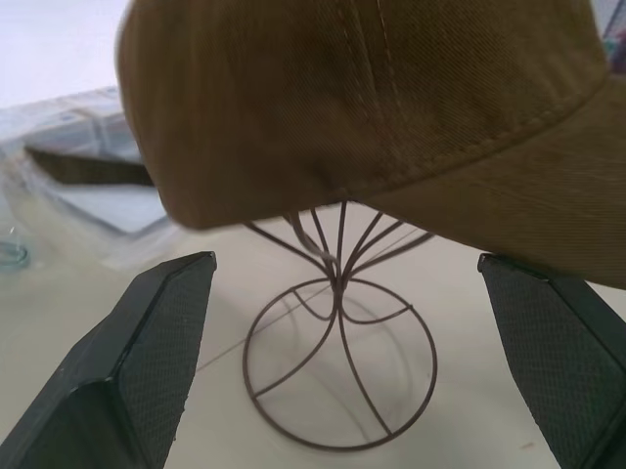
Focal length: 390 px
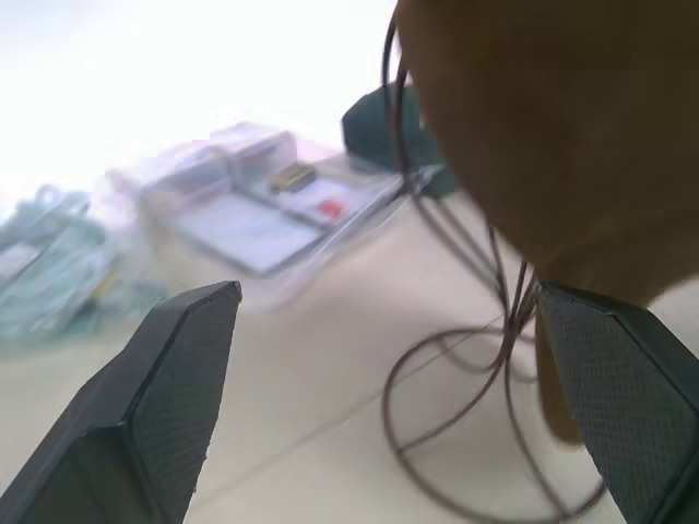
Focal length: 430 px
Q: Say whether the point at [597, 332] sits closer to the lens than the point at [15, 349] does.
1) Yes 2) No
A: 1
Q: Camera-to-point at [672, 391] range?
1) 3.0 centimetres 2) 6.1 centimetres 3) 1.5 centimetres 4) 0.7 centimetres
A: 2
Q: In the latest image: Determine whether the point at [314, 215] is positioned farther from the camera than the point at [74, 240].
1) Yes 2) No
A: 1
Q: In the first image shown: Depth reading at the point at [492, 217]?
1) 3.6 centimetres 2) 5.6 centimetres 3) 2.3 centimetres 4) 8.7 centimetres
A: 4
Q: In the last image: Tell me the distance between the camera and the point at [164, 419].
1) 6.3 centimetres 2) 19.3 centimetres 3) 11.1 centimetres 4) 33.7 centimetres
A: 1
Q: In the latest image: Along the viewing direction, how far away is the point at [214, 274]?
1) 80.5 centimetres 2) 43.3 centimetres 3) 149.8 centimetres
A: 2
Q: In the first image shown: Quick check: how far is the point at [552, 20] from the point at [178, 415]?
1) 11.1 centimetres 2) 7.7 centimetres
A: 1
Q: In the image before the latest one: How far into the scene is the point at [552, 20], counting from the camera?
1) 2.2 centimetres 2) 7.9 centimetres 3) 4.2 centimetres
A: 2
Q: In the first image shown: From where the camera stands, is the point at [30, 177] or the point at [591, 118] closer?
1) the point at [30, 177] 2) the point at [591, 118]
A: 2
